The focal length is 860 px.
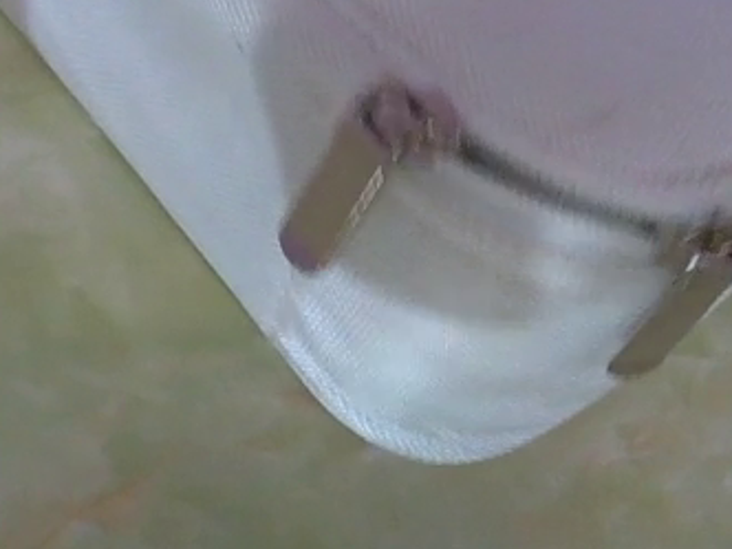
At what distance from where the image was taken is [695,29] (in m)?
0.141

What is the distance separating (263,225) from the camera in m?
0.175

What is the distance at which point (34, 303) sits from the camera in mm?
190

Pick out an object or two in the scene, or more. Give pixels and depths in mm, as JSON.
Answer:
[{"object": "white zippered case", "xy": [541, 7], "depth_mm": 136}]

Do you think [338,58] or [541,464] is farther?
[541,464]

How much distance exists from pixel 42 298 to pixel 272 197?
0.063 meters

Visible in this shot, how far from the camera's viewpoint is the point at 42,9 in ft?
0.689

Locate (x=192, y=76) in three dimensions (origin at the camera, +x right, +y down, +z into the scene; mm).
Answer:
(-35, -40, 172)

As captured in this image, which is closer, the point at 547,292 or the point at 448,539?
the point at 547,292

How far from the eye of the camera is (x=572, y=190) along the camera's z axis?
0.123m

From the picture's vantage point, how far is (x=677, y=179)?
0.124m

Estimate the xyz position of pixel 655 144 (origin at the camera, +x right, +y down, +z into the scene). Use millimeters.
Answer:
(42, -19, 125)

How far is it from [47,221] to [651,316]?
0.138m

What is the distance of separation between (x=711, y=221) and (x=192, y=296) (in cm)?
11.8

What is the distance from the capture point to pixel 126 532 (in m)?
0.169

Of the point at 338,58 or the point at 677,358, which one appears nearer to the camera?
the point at 338,58

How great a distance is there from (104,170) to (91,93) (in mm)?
19

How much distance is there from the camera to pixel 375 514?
184 millimetres
